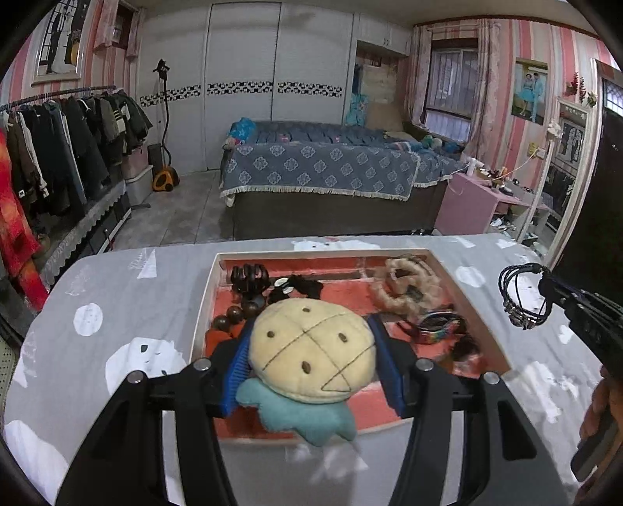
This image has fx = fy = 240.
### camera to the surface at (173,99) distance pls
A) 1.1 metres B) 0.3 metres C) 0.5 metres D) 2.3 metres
D)

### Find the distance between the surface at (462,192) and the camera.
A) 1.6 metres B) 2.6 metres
A)

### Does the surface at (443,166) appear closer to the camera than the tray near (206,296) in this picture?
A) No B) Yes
A)

